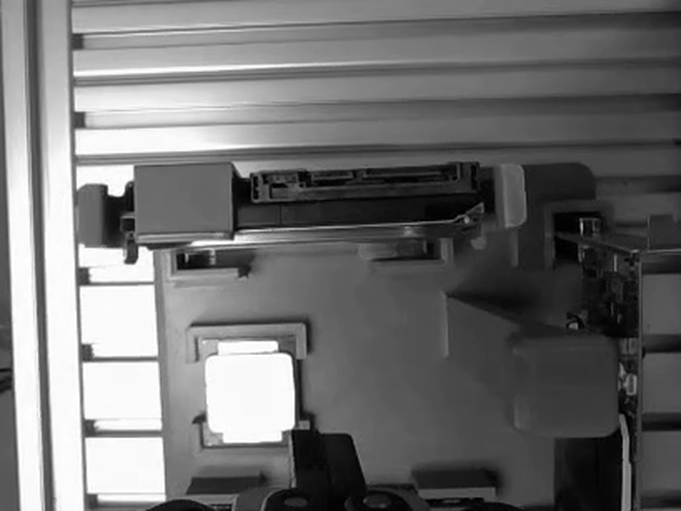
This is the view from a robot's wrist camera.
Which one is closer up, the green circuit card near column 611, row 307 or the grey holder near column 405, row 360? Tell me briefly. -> The green circuit card is in front.
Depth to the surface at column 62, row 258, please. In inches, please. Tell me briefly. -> 12.7 in or so.
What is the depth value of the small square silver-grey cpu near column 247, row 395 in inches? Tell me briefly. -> Looks like 12.1 in.
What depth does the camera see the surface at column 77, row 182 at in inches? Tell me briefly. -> Its depth is about 12.7 in.
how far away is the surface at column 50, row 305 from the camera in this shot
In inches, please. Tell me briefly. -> Estimated at 12.8 in.
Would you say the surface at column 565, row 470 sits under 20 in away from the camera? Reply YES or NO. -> YES
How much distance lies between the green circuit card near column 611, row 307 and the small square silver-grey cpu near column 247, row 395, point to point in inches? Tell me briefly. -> Just about 6.4 in.
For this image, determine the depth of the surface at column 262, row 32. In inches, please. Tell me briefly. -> Estimated at 12.9 in.
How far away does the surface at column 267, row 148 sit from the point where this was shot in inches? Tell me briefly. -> 12.9 in or so.
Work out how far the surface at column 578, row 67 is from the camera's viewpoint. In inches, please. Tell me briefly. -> Around 13.1 in.
